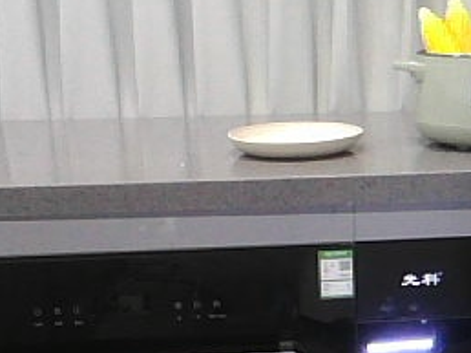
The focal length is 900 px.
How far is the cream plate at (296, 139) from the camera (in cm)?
122.9
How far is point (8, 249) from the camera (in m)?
1.106
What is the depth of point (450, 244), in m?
1.150
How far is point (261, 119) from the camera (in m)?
1.663
